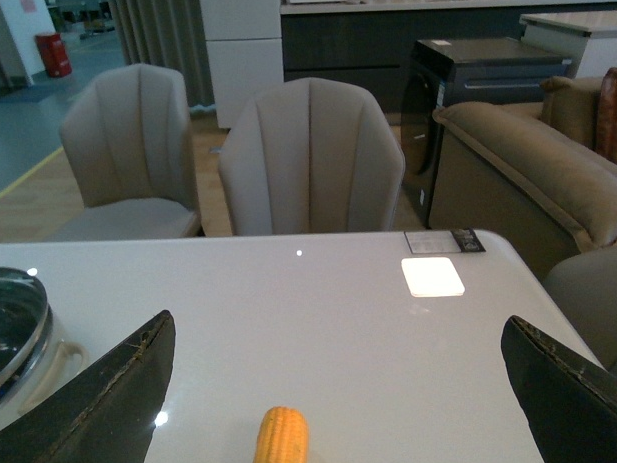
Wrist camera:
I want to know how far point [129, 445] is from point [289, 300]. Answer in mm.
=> 557 mm
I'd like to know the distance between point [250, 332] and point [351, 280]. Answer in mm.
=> 196 mm
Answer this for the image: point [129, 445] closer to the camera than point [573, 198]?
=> yes
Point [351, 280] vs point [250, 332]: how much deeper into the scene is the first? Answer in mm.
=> 100 mm
